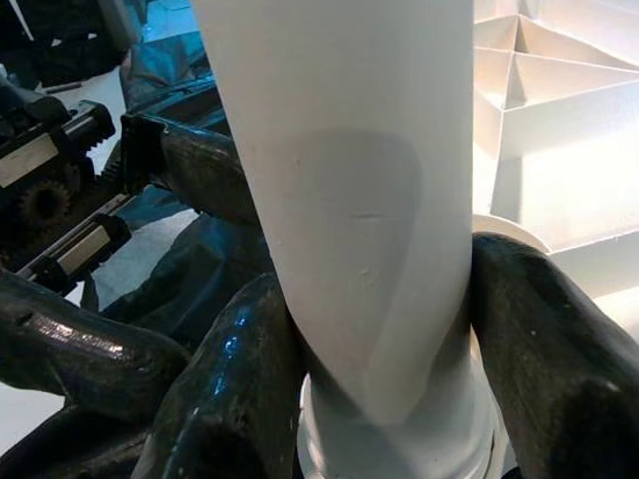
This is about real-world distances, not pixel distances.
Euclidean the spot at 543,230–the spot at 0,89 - 22.1 cm.
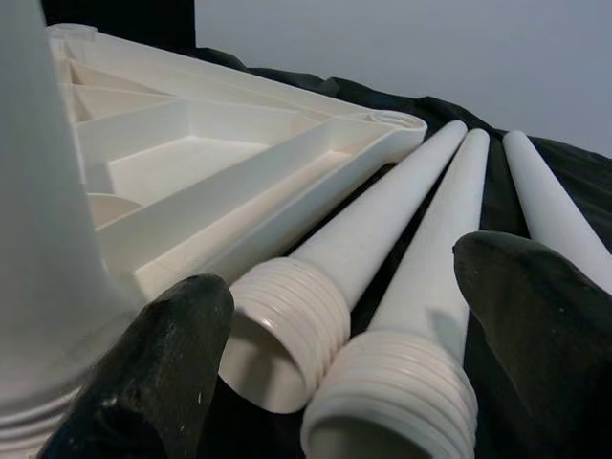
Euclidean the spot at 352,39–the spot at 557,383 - 60.9 cm.
